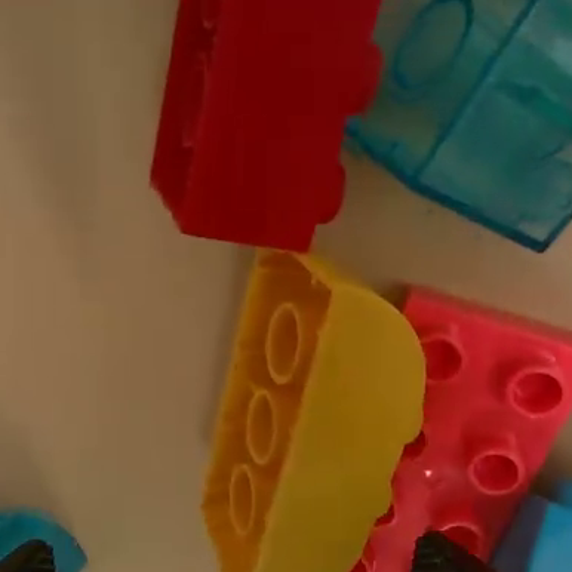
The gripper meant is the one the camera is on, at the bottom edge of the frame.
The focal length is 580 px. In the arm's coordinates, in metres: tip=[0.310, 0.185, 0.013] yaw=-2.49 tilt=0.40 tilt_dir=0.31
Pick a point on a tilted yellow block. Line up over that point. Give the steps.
Tilted yellow block: pixel (325, 449)
Spot straight below the gripper: (236, 565)
Error right in the image ≈ 0.014 m
Error up in the image ≈ 0.023 m
Image right, in the arm's axes = (cos(yaw), sin(yaw)) = (cos(-2.49), sin(-2.49)) = (-0.795, -0.606)
Image up, in the arm's axes = (-sin(yaw), cos(yaw)) = (0.606, -0.795)
Move = error right * image right + error up * image up = 0.014 * (-0.795, -0.606) + 0.023 * (0.606, -0.795) = (0.003, -0.027) m
New position = tip + move = (0.310, 0.185) + (0.003, -0.027) = (0.313, 0.158) m
Length of the move = sqrt(0.003^2 + (-0.027)^2) = 0.027 m
Already lined up (within 0.02 m)? 0.027 >= 0.02, so no
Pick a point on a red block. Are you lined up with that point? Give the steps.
Red block: pixel (271, 125)
Spot straight below the gripper: (236, 565)
Error right in the image ≈ 0.005 m
Error up in the image ≈ 0.068 m
Image right, in the arm's axes = (cos(yaw), sin(yaw)) = (cos(-2.49), sin(-2.49)) = (-0.795, -0.606)
Image up, in the arm's axes = (-sin(yaw), cos(yaw)) = (0.606, -0.795)
Move = error right * image right + error up * image up = 0.005 * (-0.795, -0.606) + 0.068 * (0.606, -0.795) = (0.037, -0.057) m
New position = tip + move = (0.310, 0.185) + (0.037, -0.057) = (0.347, 0.128) m
Length of the move = sqrt(0.037^2 + (-0.057)^2) = 0.068 m
Lined up (within 0.02 m)? 0.068 >= 0.02, so no
